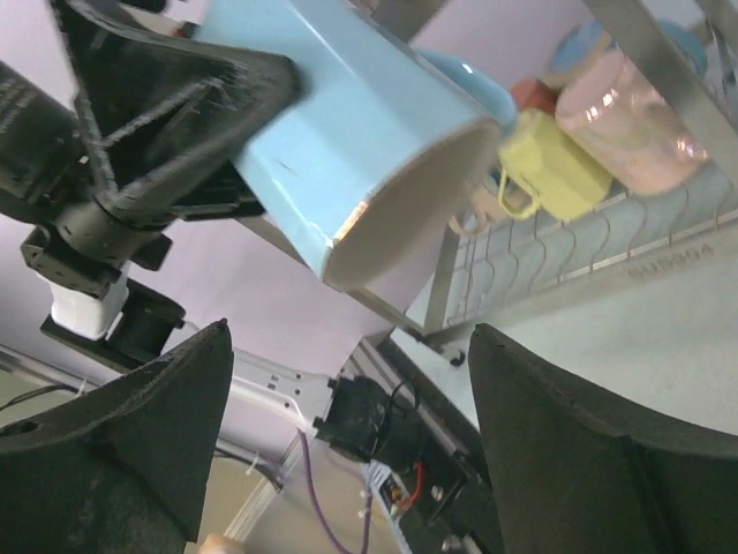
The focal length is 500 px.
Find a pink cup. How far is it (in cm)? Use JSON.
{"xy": [630, 110], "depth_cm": 41.6}
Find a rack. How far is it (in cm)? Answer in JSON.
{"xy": [668, 88], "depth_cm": 29.8}
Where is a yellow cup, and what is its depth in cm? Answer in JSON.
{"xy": [555, 167], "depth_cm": 50.8}
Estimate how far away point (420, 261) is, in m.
0.908
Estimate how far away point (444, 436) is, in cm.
60.4
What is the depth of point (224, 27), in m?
0.182
